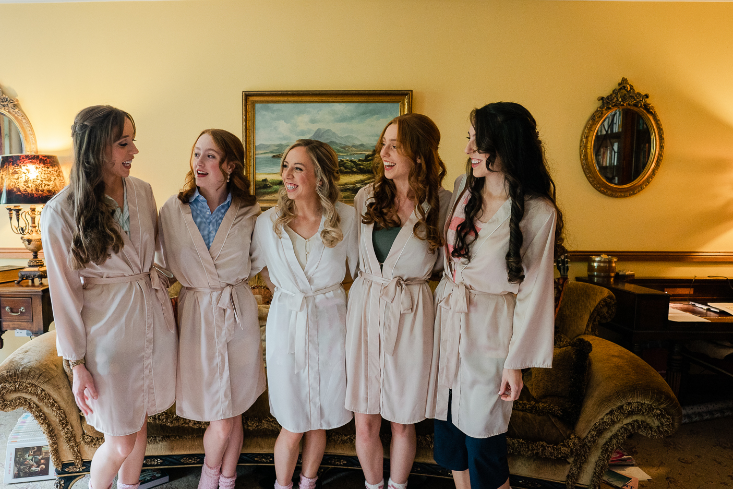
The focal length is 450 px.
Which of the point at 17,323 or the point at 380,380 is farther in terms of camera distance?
the point at 17,323

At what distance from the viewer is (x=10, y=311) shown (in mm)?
2757

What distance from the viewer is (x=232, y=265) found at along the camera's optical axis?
178 cm

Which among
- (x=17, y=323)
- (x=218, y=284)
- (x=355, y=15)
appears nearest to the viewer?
(x=218, y=284)

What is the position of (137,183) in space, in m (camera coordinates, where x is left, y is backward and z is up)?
(0.92, -1.72, 0.25)

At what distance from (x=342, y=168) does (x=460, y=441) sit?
6.94 ft

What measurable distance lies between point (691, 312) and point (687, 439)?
2.60 ft

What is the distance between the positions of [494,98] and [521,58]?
34 cm

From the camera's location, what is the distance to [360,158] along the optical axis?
3.41 metres

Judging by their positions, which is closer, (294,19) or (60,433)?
(60,433)

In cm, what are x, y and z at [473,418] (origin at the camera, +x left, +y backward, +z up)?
(-39, -175, -65)

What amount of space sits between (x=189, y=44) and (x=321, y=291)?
2454mm

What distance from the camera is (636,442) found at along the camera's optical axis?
2.92 meters

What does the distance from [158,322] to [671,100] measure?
385 centimetres

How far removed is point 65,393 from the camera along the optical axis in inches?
74.2

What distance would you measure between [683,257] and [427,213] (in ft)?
9.44

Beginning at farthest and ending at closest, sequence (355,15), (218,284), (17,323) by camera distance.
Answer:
(355,15)
(17,323)
(218,284)

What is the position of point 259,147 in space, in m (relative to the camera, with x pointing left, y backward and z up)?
(0.82, -3.32, 0.73)

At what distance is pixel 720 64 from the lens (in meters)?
3.64

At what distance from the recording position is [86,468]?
6.43 feet

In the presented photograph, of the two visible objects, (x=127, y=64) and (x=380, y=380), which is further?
(x=127, y=64)

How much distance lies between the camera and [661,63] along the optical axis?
11.8 ft

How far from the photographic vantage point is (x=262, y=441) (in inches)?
83.2
